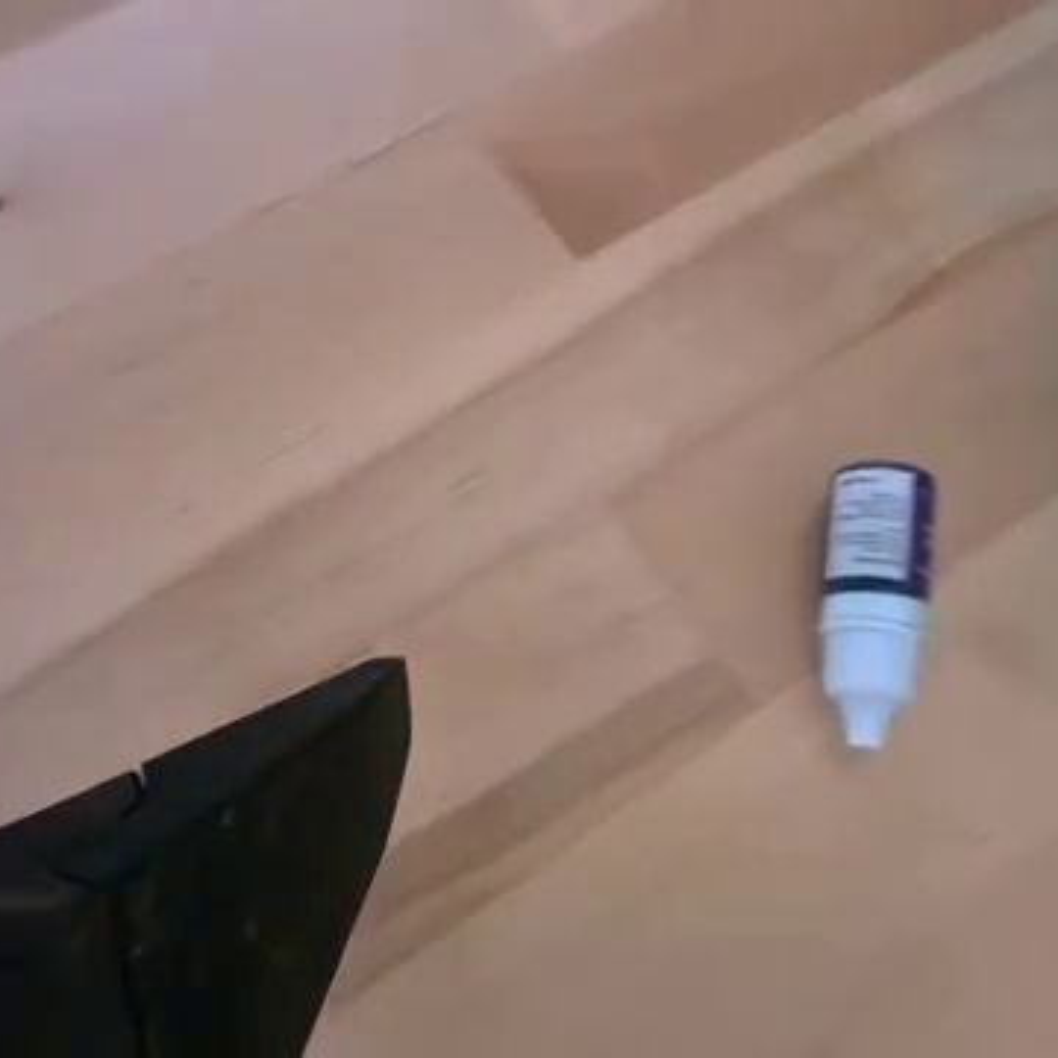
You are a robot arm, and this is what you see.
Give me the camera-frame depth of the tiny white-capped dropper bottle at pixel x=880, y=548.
15.4 cm
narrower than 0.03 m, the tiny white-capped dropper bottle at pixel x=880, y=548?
yes
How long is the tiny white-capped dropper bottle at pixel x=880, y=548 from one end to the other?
4.7 cm
